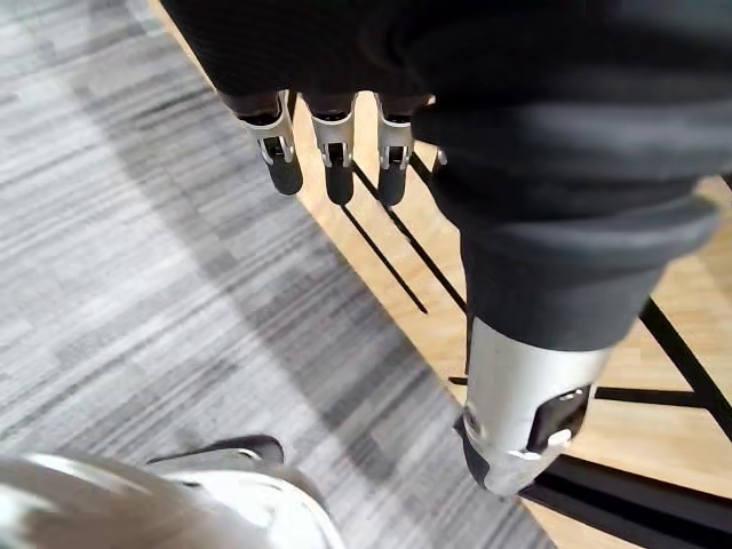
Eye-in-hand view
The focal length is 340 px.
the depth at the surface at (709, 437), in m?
The camera is 0.252 m from the surface at (709, 437).

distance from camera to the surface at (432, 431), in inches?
Somewhere near 31.2 in.

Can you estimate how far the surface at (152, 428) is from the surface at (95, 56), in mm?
Roughly 808 mm.

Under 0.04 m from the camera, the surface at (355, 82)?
no

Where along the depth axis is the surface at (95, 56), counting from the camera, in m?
The camera is 0.762 m from the surface at (95, 56).

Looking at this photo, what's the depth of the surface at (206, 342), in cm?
The surface at (206, 342) sits about 67.8 cm away.

